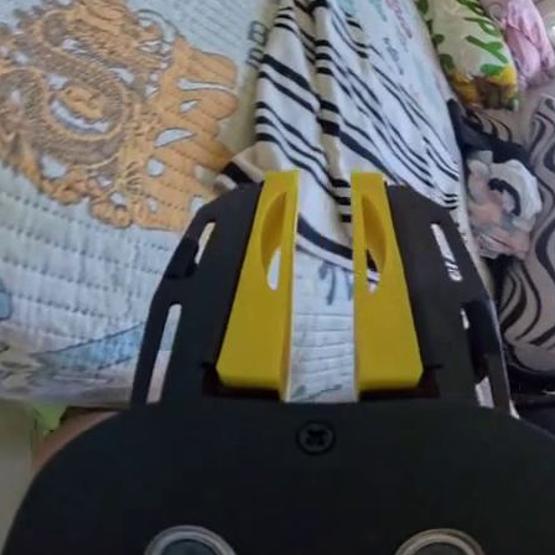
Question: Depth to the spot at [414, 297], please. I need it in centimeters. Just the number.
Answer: 7.8

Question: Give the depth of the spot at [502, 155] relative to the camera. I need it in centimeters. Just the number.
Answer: 84.2

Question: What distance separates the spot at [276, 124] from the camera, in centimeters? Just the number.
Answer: 24.8

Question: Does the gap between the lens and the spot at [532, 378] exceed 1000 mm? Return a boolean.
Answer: false

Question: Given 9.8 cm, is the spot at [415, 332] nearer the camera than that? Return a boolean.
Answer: true

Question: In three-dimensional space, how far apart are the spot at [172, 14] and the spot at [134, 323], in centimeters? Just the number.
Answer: 21.6

